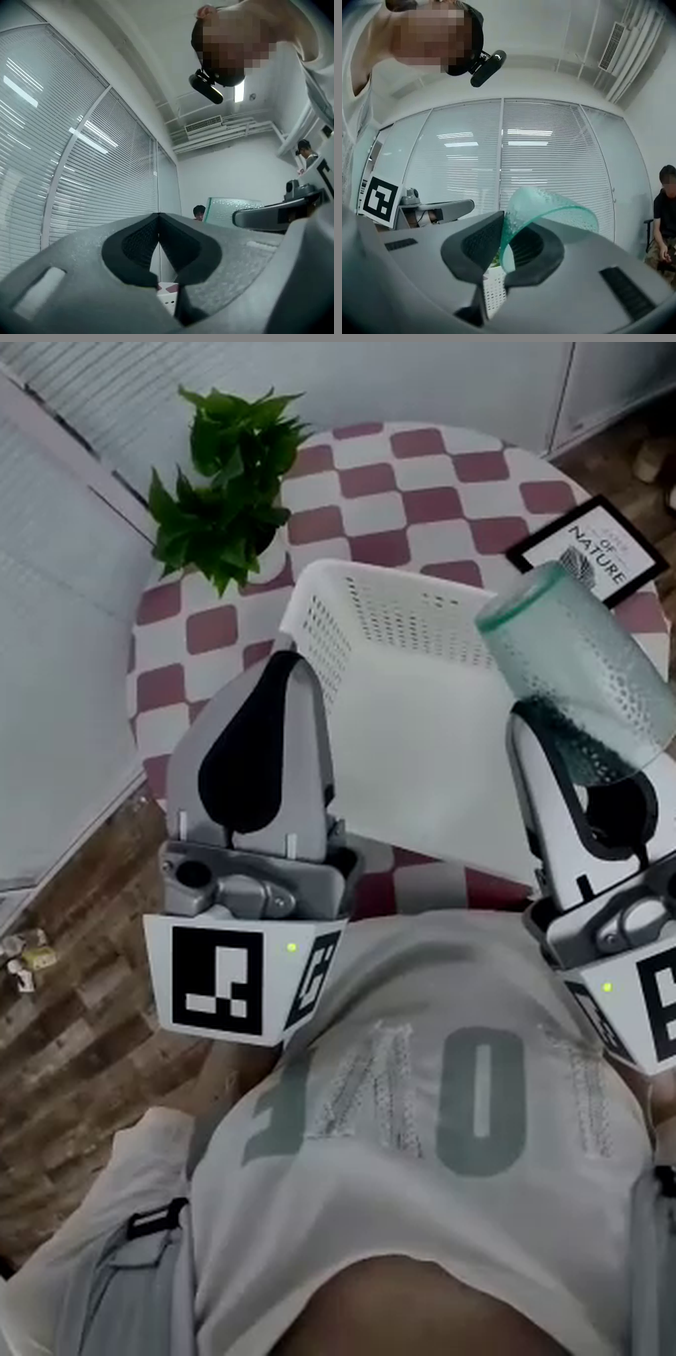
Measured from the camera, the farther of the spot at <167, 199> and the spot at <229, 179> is the spot at <229, 179>.
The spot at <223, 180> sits 2.1 meters from the camera.
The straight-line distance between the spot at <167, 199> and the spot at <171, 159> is 1.0 meters.
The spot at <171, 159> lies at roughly 2.3 meters from the camera.
